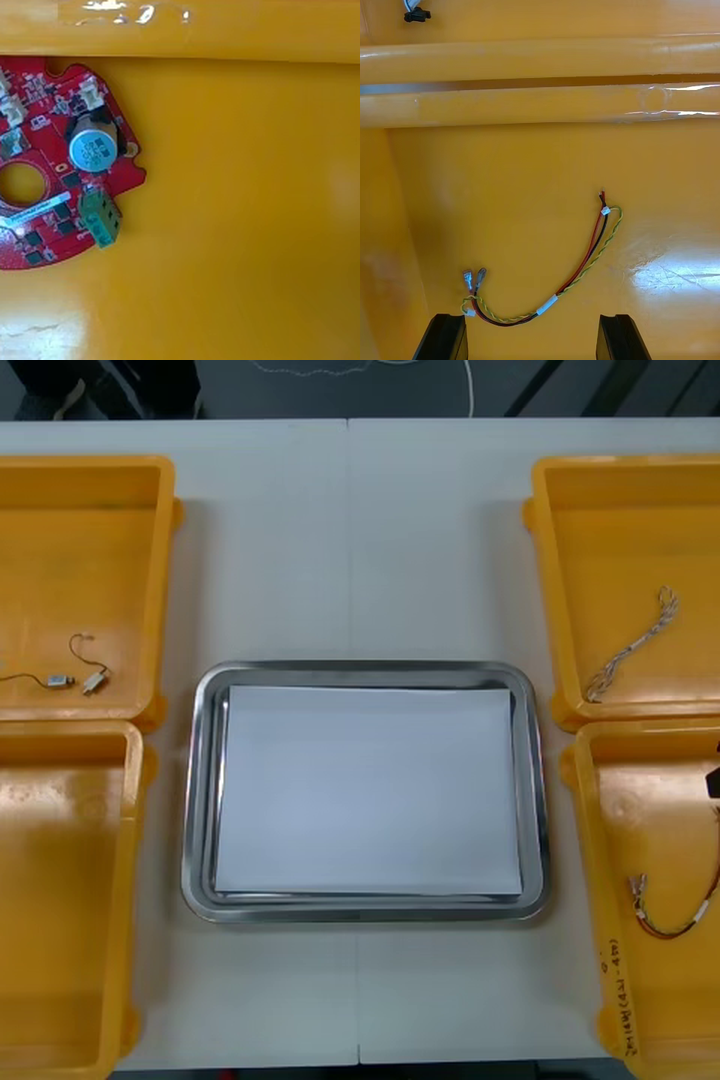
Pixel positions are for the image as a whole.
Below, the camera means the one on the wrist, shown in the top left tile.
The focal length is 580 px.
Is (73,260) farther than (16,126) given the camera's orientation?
Yes

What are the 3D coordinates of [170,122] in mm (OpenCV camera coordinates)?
(-3, -21, 215)

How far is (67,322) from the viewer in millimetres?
246

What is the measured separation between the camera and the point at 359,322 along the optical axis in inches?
9.87

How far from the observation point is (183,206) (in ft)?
0.747

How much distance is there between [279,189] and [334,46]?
3.61 inches

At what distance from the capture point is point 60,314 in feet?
0.803

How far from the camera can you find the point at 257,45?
14.1cm

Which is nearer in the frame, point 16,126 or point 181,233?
point 16,126

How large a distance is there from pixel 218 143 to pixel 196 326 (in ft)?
0.270

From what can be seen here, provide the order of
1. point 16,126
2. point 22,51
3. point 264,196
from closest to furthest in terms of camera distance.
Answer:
1. point 22,51
2. point 16,126
3. point 264,196

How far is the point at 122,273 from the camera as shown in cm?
23.8

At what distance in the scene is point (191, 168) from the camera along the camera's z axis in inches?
8.74

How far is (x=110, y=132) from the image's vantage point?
0.193 m

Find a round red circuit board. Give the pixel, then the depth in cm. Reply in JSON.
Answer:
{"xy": [6, 162], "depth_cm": 20.6}

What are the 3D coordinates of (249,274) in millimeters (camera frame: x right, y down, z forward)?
(28, 39, 240)

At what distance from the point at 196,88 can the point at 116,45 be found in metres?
0.074

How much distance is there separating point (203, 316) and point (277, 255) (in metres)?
0.041
